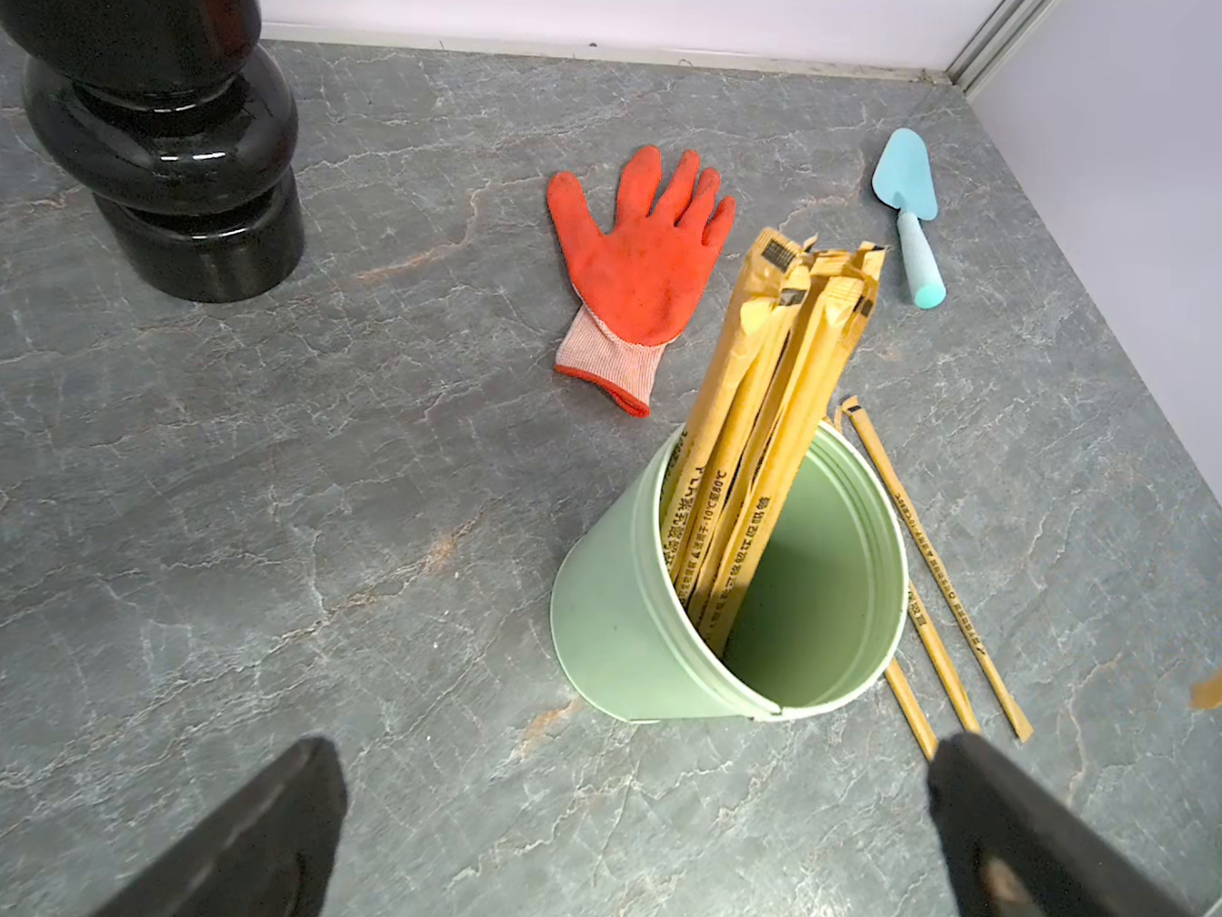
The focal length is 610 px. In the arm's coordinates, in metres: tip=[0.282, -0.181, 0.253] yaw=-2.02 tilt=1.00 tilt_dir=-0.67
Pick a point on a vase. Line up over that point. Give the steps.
Vase: at (159, 107)
Where the gripper would land: (461, 776)
Error right in the image ≈ -0.161 m
Error up in the image ≈ 0.224 m
Image right, in the arm's axes = (cos(yaw), sin(yaw)) = (cos(-2.02), sin(-2.02)) = (-0.434, -0.901)
Image up, in the arm's axes = (-sin(yaw), cos(yaw)) = (0.901, -0.434)
Move = error right × image right + error up × image up = -0.161 × (-0.434, -0.901) + 0.224 × (0.901, -0.434) = (0.272, 0.048) m
New position = tip + move = (0.282, -0.181) + (0.272, 0.048) = (0.554, -0.133) m
Distance to move = √(0.272² + 0.048²) = 0.276 m
Already lined up (within 0.02 m)? 0.276 ≥ 0.02, so no
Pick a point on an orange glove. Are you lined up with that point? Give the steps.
Orange glove: at (638, 270)
Where the gripper would land: (461, 776)
Error right in the image ≈ 0.084 m
Error up in the image ≈ 0.297 m
Image right, in the arm's axes = (cos(yaw), sin(yaw)) = (cos(-2.02), sin(-2.02)) = (-0.434, -0.901)
Image up, in the arm's axes = (-sin(yaw), cos(yaw)) = (0.901, -0.434)
Move = error right × image right + error up × image up = 0.084 × (-0.434, -0.901) + 0.297 × (0.901, -0.434) = (0.231, -0.205) m
New position = tip + move = (0.282, -0.181) + (0.231, -0.205) = (0.513, -0.386) m
Distance to move = √(0.231² + (-0.205)²) = 0.309 m
Lined up (within 0.02 m)? 0.309 ≥ 0.02, so no
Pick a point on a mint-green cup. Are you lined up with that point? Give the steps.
Mint-green cup: at (826, 600)
Where the gripper would land: (461, 776)
Error right in the image ≈ 0.118 m
Error up in the image ≈ 0.056 m
Image right, in the arm's axes = (cos(yaw), sin(yaw)) = (cos(-2.02), sin(-2.02)) = (-0.434, -0.901)
Image up, in the arm's axes = (-sin(yaw), cos(yaw)) = (0.901, -0.434)
Move = error right × image right + error up × image up = 0.118 × (-0.434, -0.901) + 0.056 × (0.901, -0.434) = (-0.001, -0.131) m
New position = tip + move = (0.282, -0.181) + (-0.001, -0.131) = (0.281, -0.312) m
Distance to move = √((-0.001)² + (-0.131)²) = 0.131 m
Lined up (within 0.02 m)? 0.131 ≥ 0.02, so no
